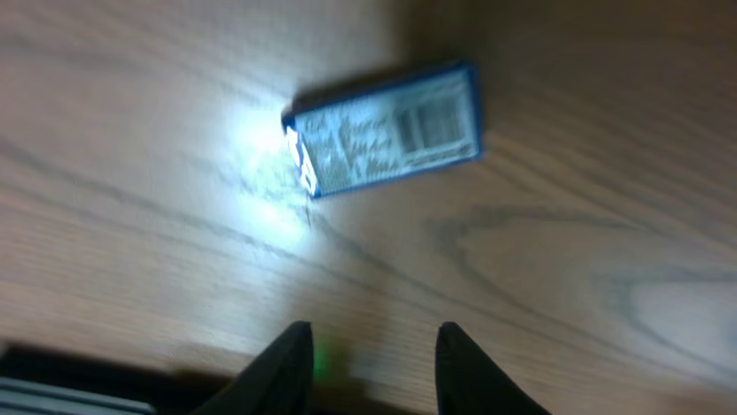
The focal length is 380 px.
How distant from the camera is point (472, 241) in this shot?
0.197 m

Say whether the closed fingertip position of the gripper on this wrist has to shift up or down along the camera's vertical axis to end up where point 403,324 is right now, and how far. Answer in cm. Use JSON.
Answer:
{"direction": "down", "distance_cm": 3.7}

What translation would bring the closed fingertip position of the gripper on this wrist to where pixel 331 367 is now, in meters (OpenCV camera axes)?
(-0.026, 0.071, 0.151)

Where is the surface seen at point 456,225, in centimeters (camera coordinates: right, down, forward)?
(4.4, 0.9, 19.2)

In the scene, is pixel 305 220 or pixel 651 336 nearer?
pixel 305 220

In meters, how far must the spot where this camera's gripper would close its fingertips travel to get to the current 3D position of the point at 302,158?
0.080

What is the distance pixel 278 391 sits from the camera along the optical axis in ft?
0.225

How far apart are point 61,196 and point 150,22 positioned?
10.1cm

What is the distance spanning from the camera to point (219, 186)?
180mm

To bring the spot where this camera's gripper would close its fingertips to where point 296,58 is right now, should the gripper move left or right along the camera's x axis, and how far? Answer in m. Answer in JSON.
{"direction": "left", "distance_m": 0.030}

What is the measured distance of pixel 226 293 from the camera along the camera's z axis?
0.703 ft

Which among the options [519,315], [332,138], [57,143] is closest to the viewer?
[332,138]

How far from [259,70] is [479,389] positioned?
0.142 metres

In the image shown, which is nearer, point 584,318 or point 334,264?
point 334,264

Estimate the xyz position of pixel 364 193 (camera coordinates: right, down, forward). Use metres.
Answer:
(-0.003, -0.007, 0.183)

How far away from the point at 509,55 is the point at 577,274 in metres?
0.129

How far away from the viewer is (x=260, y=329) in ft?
0.750

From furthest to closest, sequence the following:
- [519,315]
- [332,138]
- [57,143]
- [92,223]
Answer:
1. [519,315]
2. [92,223]
3. [57,143]
4. [332,138]

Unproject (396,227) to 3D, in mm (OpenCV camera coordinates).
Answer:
(13, 10, 192)

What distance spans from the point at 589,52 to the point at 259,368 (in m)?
0.166

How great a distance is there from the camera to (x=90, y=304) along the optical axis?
8.59 inches

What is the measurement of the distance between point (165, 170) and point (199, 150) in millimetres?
21

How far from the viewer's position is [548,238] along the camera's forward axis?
196 mm

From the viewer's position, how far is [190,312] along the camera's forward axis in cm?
22.2

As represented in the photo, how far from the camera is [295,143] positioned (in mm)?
145

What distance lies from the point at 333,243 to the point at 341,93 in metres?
0.078

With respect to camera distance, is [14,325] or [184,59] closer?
[184,59]
